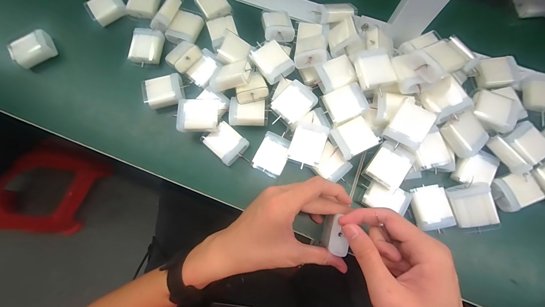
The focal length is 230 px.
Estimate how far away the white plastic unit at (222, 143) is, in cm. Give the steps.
Endpoints: (203, 134), (233, 163)
Actual size: about 5.5 cm
Size in pixels = sqrt((233 - 203)^2 + (163 - 134)^2) = 42 px
Distance from the camera = focal length * actual size / size in pixels = 230 * 5.5 / 42 = 30.1 cm
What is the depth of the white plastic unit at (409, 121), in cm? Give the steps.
Endpoints: (421, 106), (398, 142)
Actual size: about 4.9 cm
Size in pixels = sqrt((421 - 398)^2 + (142 - 106)^2) = 43 px
Distance from the camera = focal length * actual size / size in pixels = 230 * 4.9 / 43 = 26.2 cm
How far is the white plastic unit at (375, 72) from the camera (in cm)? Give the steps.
Endpoints: (363, 50), (376, 89)
Actual size: about 4.9 cm
Size in pixels = sqrt((376 - 363)^2 + (89 - 50)^2) = 41 px
Distance from the camera = focal length * actual size / size in pixels = 230 * 4.9 / 41 = 27.5 cm
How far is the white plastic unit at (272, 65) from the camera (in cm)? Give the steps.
Endpoints: (264, 43), (287, 75)
Actual size: about 5.3 cm
Size in pixels = sqrt((287 - 264)^2 + (75 - 43)^2) = 39 px
Distance from the camera = focal length * actual size / size in pixels = 230 * 5.3 / 39 = 31.3 cm
